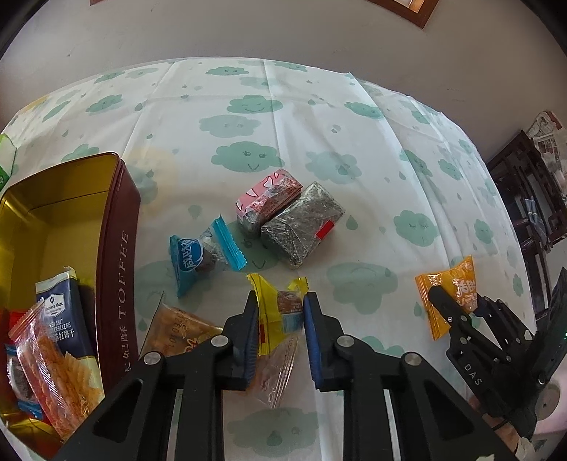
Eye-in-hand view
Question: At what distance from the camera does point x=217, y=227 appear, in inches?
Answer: 5.9 inches

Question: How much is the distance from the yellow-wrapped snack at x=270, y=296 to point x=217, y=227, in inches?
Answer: 2.7 inches

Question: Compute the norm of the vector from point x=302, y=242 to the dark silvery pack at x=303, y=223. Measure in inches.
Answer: 0.6 inches

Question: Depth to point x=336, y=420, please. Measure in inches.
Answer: 4.7 inches

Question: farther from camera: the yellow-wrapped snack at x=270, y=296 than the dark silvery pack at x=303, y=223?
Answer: No

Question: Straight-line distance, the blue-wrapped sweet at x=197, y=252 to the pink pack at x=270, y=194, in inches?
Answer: 2.5 inches

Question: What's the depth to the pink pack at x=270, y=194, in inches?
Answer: 6.1 inches

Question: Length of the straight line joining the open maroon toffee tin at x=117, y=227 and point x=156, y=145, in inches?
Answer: 4.6 inches

